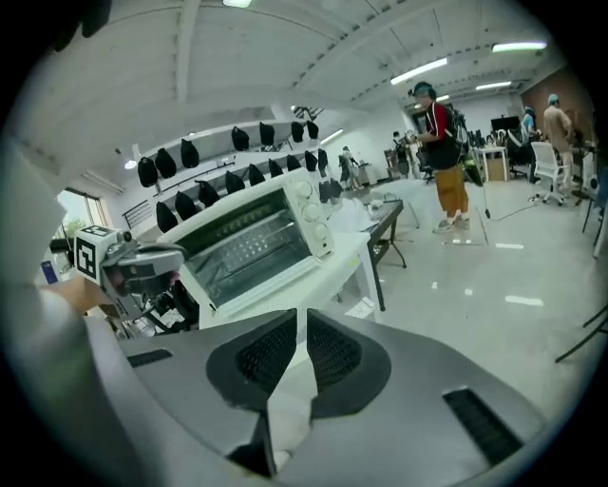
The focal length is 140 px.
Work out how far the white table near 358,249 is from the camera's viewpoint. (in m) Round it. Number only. 0.45
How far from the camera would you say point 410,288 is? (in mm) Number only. 994
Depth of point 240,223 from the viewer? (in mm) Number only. 378
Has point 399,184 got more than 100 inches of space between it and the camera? No
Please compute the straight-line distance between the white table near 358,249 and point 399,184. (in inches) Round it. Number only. 70
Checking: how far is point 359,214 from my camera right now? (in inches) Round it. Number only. 33
